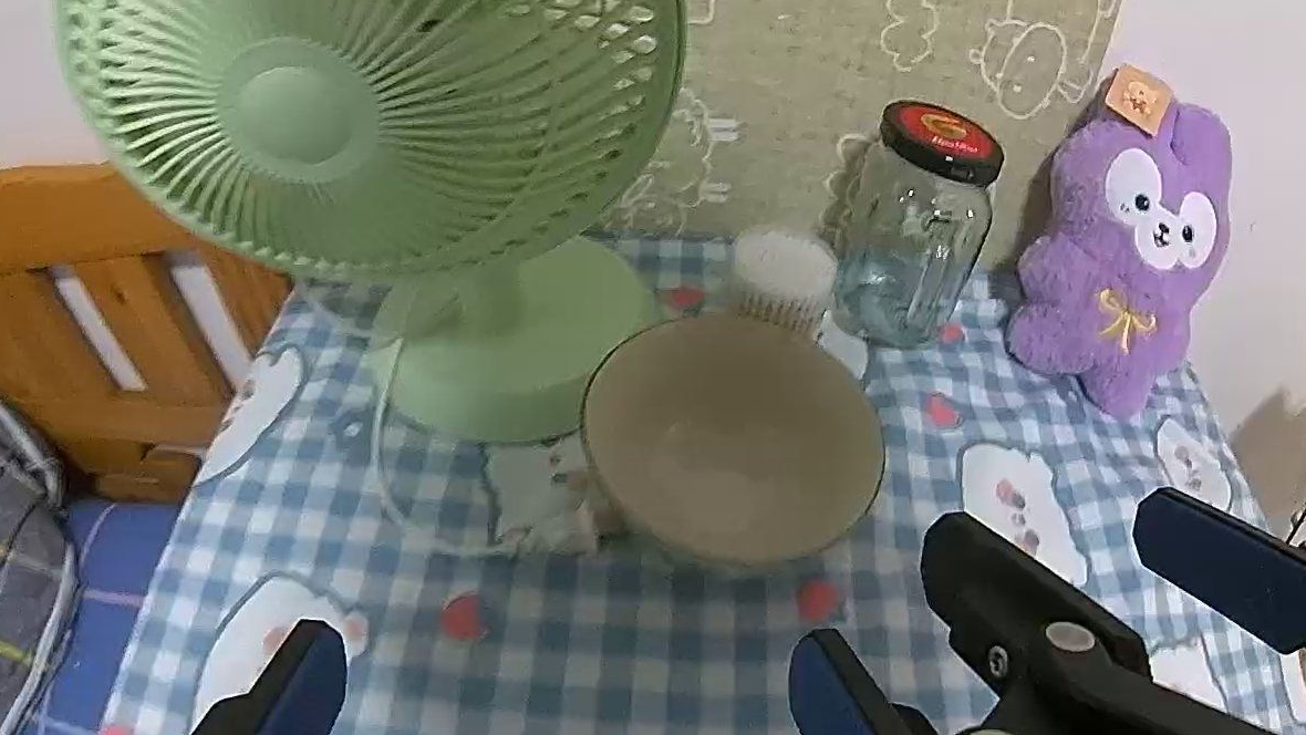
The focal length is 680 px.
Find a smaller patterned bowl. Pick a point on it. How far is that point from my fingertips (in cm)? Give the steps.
Where the fingertips would meet: at (562, 625), depth ≈ 13.1 cm
Smaller patterned bowl: at (731, 441), depth ≈ 31.3 cm
Ahead = object depth − fingertip depth = 31.3 − 13.1 = 18.2 cm
Right of the fingertips ≈ 7.9 cm
Down from the fingertips ≈ -3.8 cm
Straight-line distance = √(ahead² + right² + down²) = √(18.2² + 7.9² + (-3.8)²) = 20.2 cm
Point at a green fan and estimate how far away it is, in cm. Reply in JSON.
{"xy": [374, 17], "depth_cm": 14.5}
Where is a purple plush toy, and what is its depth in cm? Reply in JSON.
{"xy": [1118, 271], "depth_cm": 30.1}
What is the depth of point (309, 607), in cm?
30.2
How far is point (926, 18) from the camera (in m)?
0.301
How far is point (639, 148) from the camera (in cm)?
20.8
